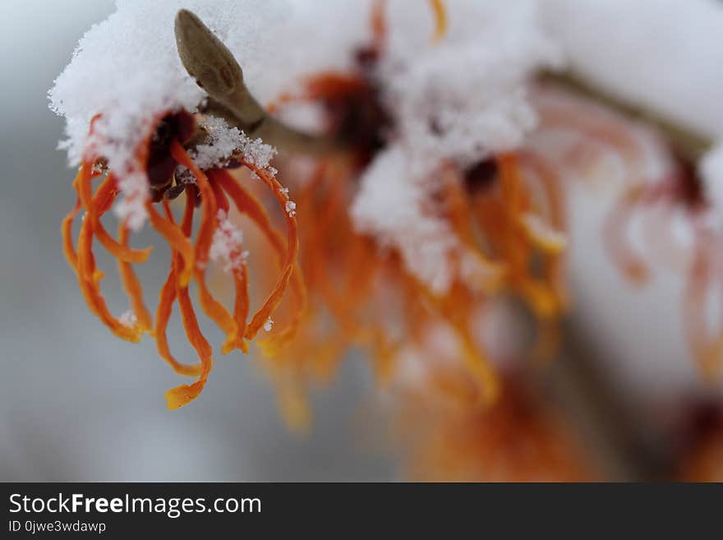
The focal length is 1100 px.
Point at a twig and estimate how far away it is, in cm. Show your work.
Position in the image: (235, 90)
Opposite edges: (174, 27), (317, 154)
Size in the image = √((317 − 174)² + (154 − 27)²) = 191 px
True size ≈ 1.1 cm
Distance from the camera = focal length × true size / size in the image = 1100 × 1.1 / 191 = 6.3 cm
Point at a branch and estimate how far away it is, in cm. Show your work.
Position in the image: (638, 113)
Opposite edges: (545, 71), (709, 149)
Size in the image = √((709 − 545)² + (149 − 71)²) = 182 px
True size ≈ 1.7 cm
Distance from the camera = focal length × true size / size in the image = 1100 × 1.7 / 182 = 10.3 cm
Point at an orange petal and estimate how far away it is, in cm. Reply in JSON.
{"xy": [133, 284], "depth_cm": 7.8}
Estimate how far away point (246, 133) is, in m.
0.071
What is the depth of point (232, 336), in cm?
7.0
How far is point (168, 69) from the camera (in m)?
0.068
